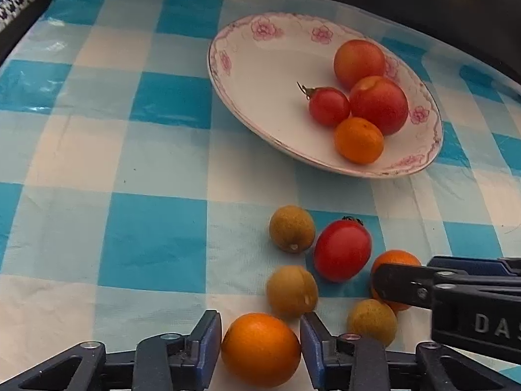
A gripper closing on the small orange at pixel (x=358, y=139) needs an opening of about 1.3 in.
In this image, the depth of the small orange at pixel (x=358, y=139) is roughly 9.0 in.
